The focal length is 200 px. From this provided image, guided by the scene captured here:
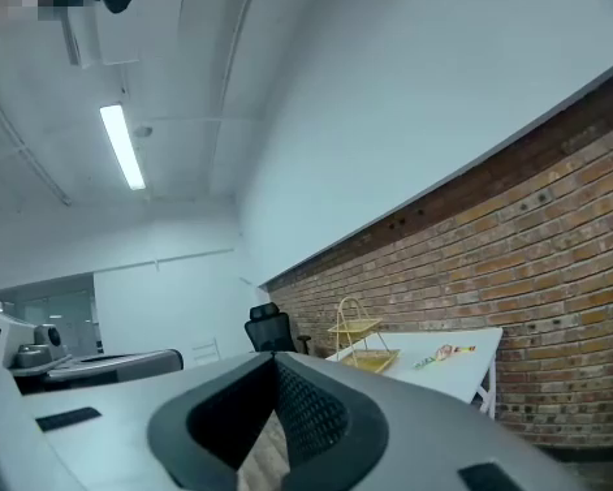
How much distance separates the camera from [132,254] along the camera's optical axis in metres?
2.17

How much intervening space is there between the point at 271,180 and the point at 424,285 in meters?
1.71

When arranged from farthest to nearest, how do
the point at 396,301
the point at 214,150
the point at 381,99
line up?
the point at 214,150, the point at 396,301, the point at 381,99

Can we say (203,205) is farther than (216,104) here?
Yes

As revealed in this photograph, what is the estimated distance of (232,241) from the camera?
3084 millimetres

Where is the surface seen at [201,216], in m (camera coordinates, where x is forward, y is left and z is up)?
(2.933, 1.719, 0.495)

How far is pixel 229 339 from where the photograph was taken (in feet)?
8.30

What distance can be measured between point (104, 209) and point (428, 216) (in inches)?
154.26

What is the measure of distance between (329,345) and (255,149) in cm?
237.1

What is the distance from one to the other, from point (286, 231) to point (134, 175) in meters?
1.83

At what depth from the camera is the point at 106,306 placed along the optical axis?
1.77 metres

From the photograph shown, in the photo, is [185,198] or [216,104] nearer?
[216,104]

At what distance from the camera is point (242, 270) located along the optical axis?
3.02 metres

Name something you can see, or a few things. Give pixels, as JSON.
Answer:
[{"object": "basket", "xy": [358, 336]}]

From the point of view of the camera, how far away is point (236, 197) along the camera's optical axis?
10.599ft

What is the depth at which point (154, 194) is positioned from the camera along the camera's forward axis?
2545mm

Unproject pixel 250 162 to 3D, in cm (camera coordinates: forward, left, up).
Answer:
(245.3, 72.1, 112.4)

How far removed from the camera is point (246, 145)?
237.0 centimetres
